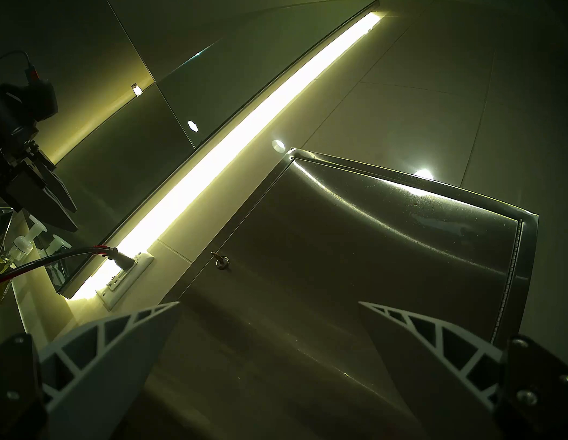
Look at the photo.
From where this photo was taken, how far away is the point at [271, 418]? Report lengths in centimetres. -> Approx. 26.4 cm.
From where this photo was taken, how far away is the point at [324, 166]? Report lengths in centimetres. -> Approx. 48.7 cm.
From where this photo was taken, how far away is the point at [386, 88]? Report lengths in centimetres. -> Approx. 61.5 cm.
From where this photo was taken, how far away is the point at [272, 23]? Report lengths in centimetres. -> Approx. 109.5 cm.
